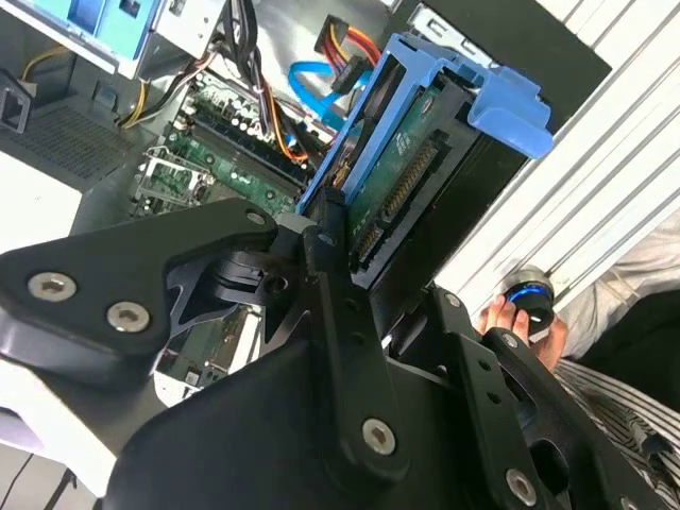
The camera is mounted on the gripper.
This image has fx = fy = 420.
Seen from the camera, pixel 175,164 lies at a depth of 45.0 centimeters.
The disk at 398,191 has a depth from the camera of 11.5 centimeters.
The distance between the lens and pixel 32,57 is 34.0 centimeters.
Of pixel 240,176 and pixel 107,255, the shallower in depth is pixel 107,255.
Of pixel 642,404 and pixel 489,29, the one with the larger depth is pixel 642,404.
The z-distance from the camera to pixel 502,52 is 25.0 centimeters.
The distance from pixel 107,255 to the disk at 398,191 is 7.2 centimeters.
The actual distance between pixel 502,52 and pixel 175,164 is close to 33.8 centimeters.
